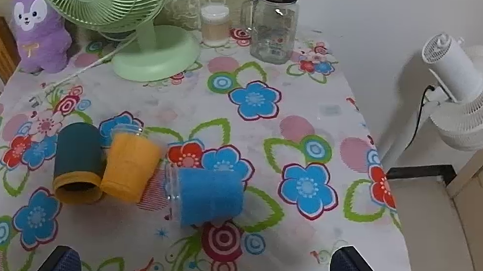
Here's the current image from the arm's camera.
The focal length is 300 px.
After turning the image a quarter turn counterclockwise, would the blue cup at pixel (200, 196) sit above or below the purple plush toy?
(A) below
(B) above
-> B
If the purple plush toy started tipping sideways toward the blue cup, which side of the purple plush toy, left or right as the camera sees it, would need a brace?
(A) right
(B) left
-> A
